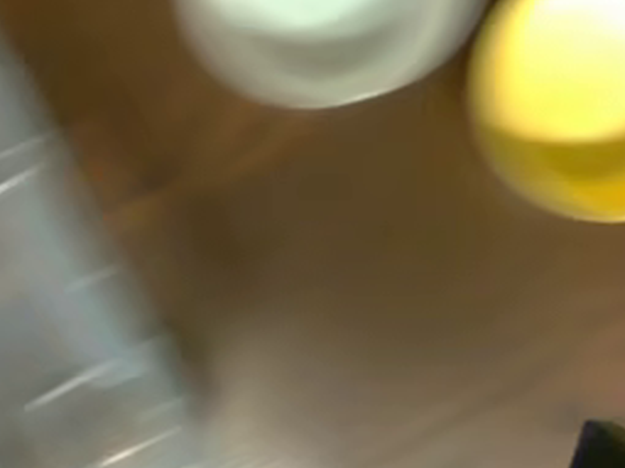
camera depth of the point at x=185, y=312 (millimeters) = 399
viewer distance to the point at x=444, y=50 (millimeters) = 398
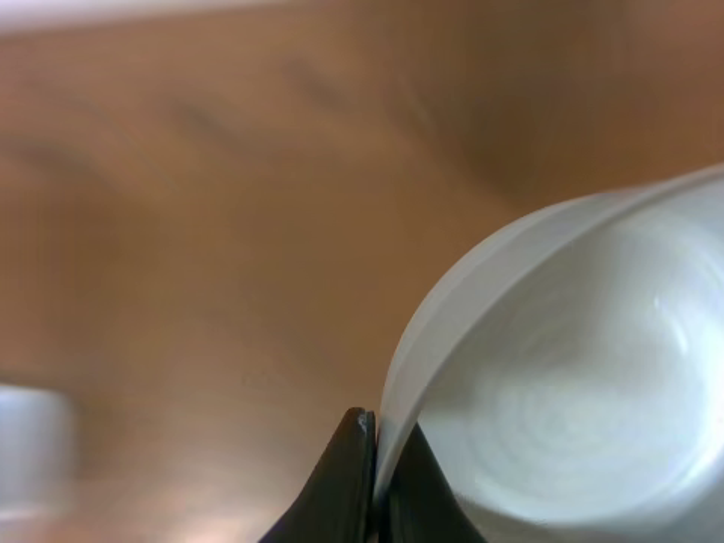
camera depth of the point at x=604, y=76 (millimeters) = 315
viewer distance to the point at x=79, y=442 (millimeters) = 297
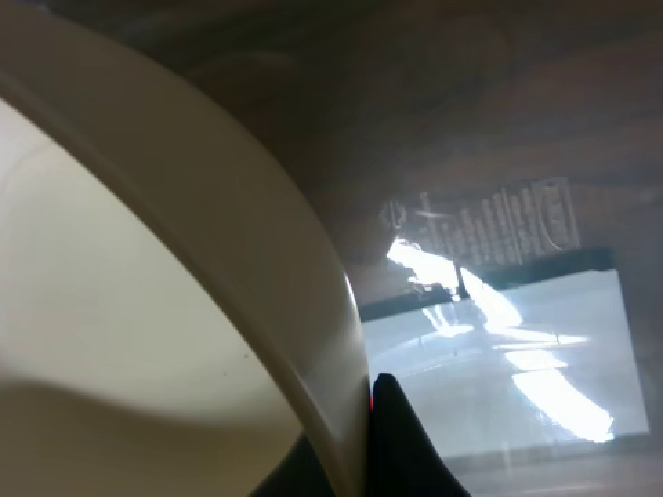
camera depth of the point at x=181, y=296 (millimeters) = 132
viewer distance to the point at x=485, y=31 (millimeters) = 127
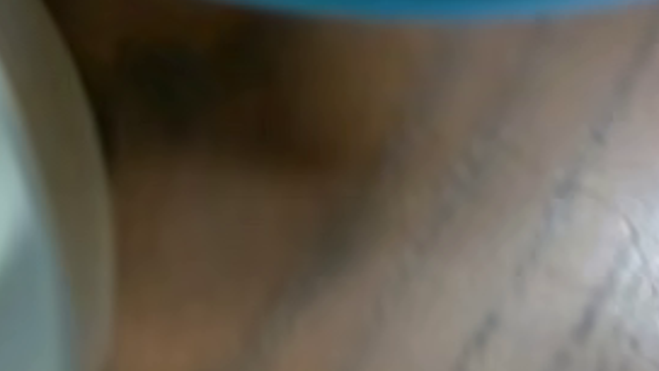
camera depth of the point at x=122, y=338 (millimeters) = 154
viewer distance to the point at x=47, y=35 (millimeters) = 135
